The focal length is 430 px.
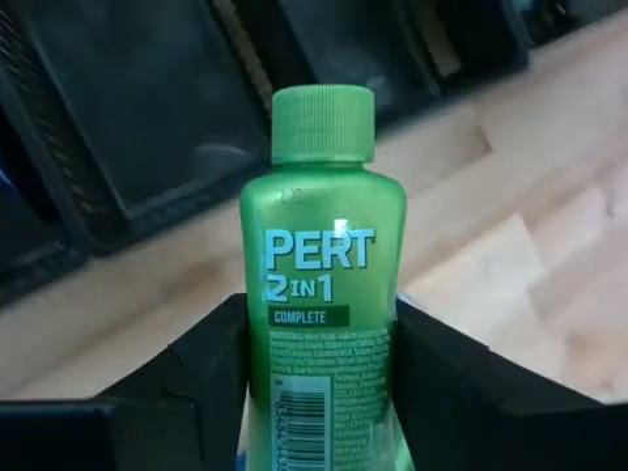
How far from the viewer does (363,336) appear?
8.9 cm

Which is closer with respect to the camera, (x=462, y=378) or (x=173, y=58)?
(x=462, y=378)

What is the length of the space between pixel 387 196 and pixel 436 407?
42 mm

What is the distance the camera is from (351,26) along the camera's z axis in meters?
0.249

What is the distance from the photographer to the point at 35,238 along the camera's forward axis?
0.177 metres

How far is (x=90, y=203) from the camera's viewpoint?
6.66 inches

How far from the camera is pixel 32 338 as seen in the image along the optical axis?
0.583 feet

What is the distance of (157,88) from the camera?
0.672ft

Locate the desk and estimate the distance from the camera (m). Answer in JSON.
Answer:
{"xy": [586, 224], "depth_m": 0.317}

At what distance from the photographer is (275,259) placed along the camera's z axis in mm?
88

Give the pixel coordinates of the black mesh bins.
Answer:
[155, 118]

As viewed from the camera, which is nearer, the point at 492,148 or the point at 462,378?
the point at 462,378

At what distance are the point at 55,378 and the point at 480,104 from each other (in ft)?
0.965

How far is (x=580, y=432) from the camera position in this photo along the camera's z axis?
0.154 ft

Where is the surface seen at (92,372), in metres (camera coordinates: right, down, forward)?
(-0.103, 0.064, 0.187)

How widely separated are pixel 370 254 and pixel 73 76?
17.8cm

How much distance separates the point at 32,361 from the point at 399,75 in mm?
246

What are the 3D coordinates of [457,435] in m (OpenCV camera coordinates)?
(0.023, 0.032, 0.070)

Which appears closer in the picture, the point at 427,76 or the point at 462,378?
the point at 462,378
